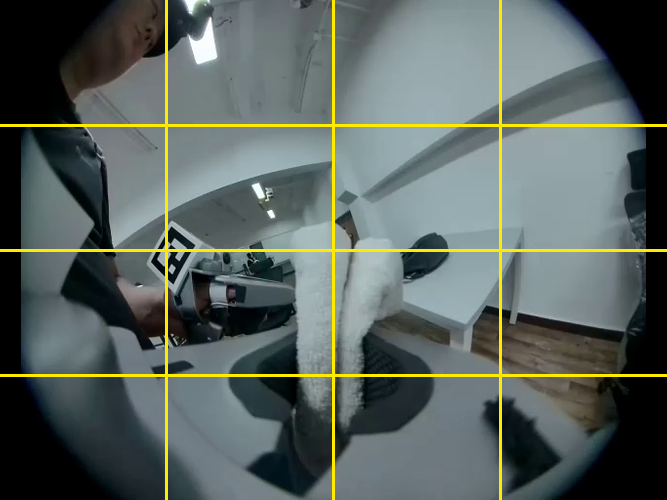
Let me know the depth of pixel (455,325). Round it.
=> Depth: 0.3m.
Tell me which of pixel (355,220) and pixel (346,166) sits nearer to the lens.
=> It looks like pixel (346,166) is nearer.
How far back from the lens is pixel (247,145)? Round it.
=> Somewhere near 1.6m.
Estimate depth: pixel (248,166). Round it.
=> Somewhere near 1.6m.
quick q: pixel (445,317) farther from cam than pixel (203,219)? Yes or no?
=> no
